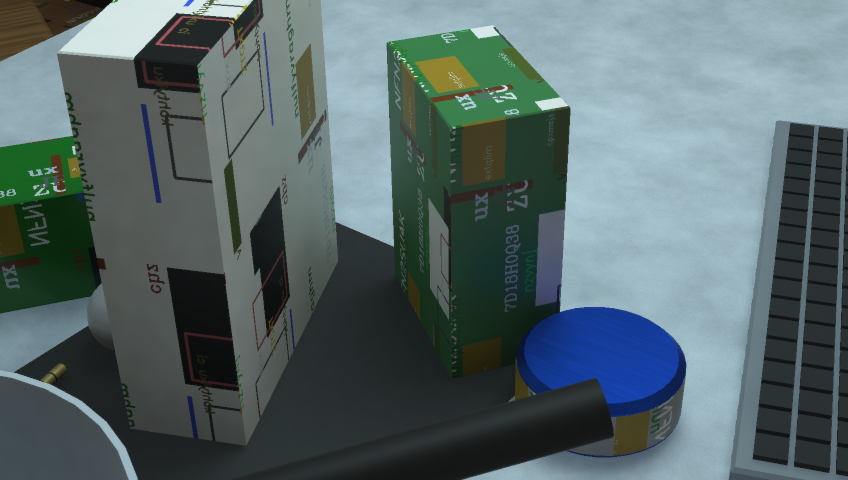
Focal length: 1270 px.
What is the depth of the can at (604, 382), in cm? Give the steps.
True size ≈ 8.3 cm
Endpoints: (515, 382), (684, 382)
Size in the image = 684 - 515 = 169 px
Depth = focal length × true size / size in the image = 1270 × 8.3 / 169 = 62.4 cm
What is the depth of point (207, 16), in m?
0.555
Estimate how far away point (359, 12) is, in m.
1.079
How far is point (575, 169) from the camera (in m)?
0.854
